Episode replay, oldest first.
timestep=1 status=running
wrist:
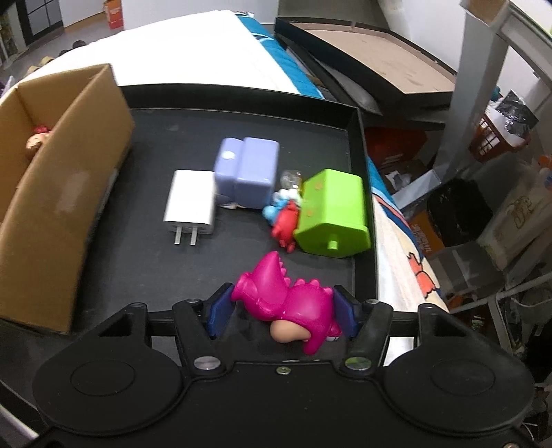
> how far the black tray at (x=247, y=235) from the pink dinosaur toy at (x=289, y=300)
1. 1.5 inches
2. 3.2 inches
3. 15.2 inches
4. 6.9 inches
2
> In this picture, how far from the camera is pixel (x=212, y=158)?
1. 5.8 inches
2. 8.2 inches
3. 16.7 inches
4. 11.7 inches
2
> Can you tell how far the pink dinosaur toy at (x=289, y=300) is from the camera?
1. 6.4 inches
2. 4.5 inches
2
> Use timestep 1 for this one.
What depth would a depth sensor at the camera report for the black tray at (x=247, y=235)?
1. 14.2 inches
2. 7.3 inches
2
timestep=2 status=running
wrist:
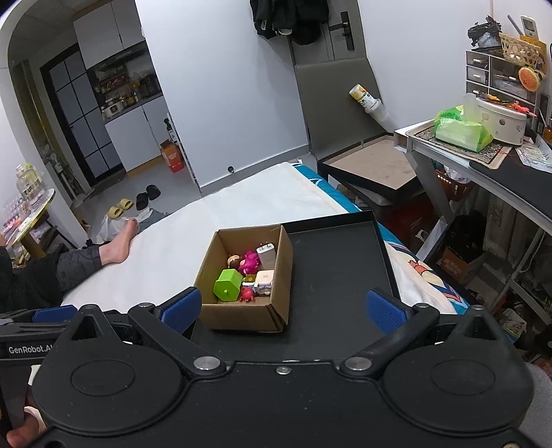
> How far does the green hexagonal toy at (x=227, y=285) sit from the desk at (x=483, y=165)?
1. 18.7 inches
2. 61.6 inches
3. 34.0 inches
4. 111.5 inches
1
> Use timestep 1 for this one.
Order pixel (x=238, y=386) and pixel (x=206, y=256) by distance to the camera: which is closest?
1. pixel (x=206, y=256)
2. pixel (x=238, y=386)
2
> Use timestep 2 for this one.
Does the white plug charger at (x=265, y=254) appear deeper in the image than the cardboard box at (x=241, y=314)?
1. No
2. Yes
2
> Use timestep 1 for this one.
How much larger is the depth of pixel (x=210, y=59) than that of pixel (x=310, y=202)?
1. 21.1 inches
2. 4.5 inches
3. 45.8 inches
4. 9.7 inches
2
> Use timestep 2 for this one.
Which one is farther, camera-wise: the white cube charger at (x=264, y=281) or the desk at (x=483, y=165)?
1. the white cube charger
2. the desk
1
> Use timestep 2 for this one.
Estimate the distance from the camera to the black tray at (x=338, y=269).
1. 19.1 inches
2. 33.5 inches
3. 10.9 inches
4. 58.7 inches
1
